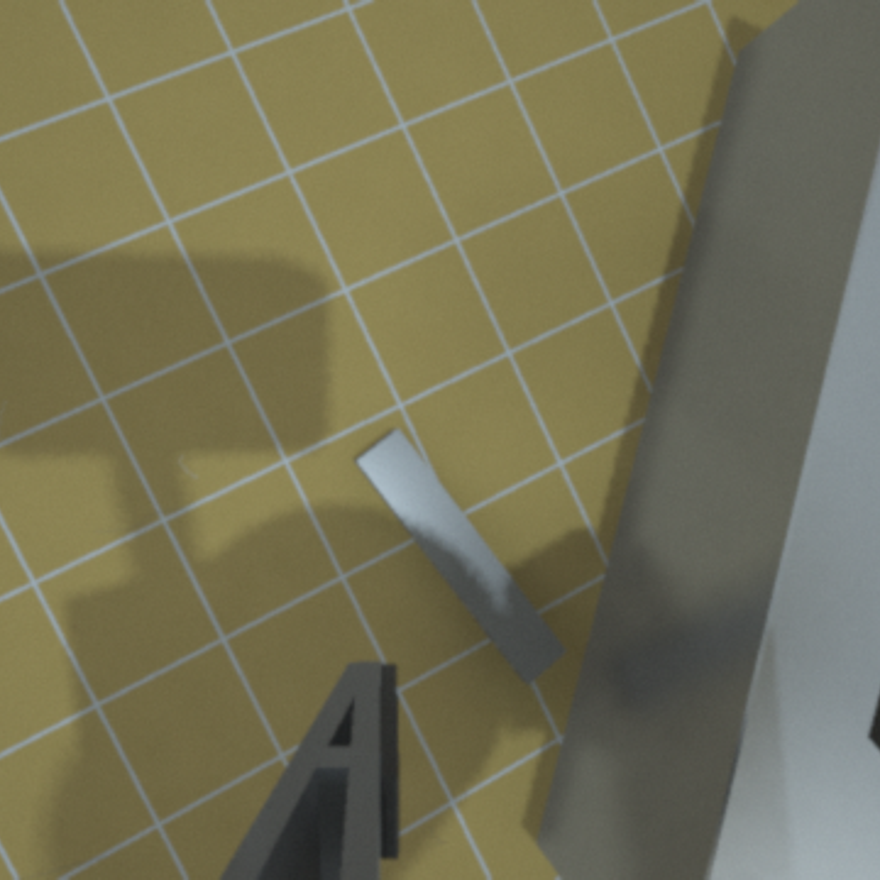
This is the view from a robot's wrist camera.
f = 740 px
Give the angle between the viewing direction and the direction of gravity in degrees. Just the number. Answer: 15
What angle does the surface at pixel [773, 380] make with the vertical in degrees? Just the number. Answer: 0
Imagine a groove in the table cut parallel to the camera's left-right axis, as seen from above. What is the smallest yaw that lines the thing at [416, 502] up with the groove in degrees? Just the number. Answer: 52
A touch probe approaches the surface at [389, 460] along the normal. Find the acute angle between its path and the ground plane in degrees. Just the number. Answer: 90
